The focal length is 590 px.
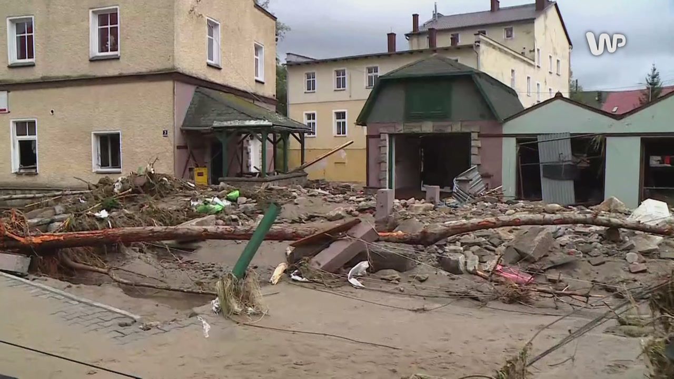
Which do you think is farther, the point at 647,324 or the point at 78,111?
the point at 78,111

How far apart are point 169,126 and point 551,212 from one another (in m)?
11.4

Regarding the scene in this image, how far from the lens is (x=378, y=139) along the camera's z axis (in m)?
20.5

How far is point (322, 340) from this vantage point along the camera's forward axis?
5523mm

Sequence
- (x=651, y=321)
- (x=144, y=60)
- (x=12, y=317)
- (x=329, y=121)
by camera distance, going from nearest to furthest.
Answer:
(x=651, y=321) < (x=12, y=317) < (x=144, y=60) < (x=329, y=121)

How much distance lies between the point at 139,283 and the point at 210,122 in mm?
10321

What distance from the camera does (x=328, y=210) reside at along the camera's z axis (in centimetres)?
1384

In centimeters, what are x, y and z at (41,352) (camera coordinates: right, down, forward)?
(-255, 141, 508)

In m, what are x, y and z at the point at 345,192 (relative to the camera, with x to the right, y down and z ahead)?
(0.28, 0.10, 20.08)

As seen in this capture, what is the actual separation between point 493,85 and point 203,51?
9944 millimetres

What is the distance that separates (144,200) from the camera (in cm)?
1343

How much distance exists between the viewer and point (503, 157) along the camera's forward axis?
1842cm

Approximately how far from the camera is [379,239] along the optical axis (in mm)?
8703

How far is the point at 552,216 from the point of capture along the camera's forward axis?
8.62 m

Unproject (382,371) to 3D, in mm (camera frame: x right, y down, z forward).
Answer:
(355, 1434, 4629)

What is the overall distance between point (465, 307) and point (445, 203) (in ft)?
30.1

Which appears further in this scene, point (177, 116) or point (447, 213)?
point (177, 116)

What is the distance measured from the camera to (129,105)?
60.9 ft

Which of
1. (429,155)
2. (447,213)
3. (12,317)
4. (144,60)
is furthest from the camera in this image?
(429,155)

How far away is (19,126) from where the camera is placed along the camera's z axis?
2028 cm

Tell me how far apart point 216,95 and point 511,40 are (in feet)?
91.4

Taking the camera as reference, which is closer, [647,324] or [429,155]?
[647,324]

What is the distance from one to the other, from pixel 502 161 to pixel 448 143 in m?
7.03
